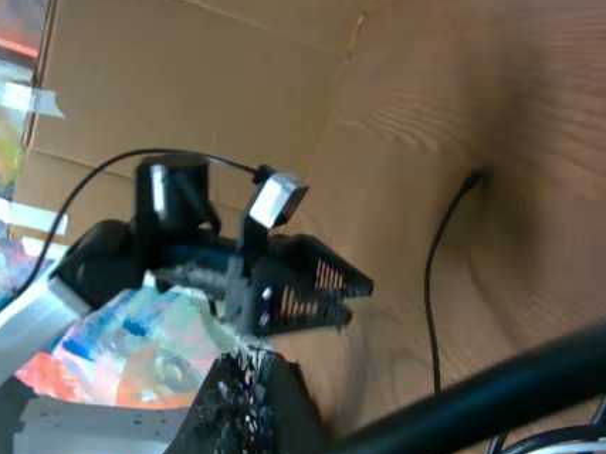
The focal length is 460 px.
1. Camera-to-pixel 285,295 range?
36.3 cm.
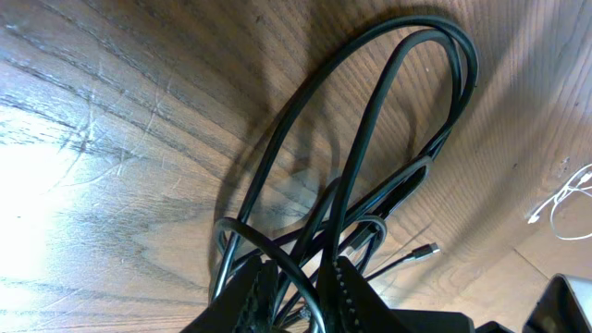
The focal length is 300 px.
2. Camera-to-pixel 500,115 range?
22.2 cm.
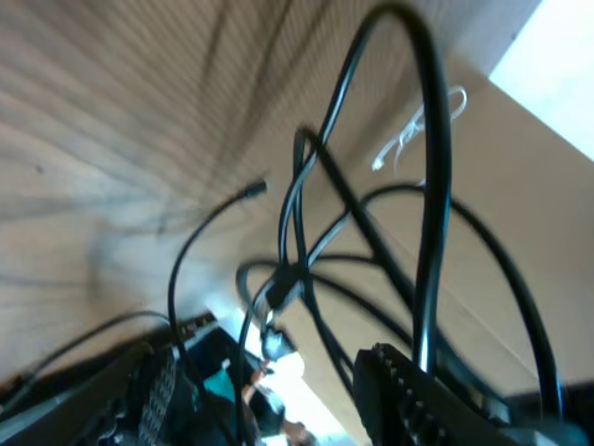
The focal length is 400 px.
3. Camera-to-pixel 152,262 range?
29.6 cm.
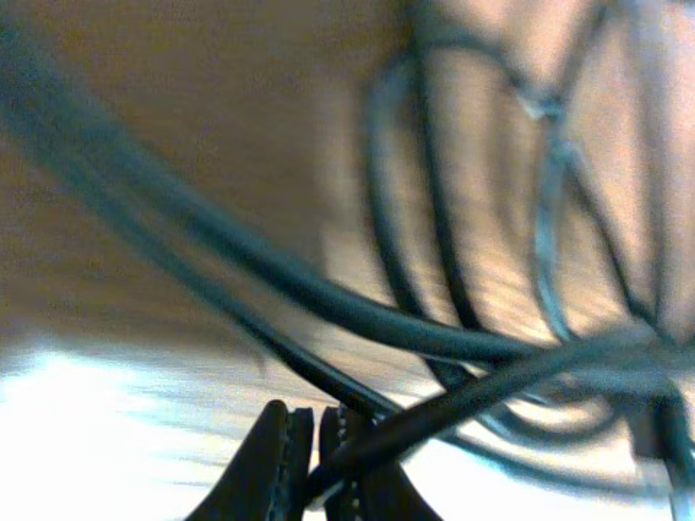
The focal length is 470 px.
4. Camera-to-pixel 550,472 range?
19.7 cm.
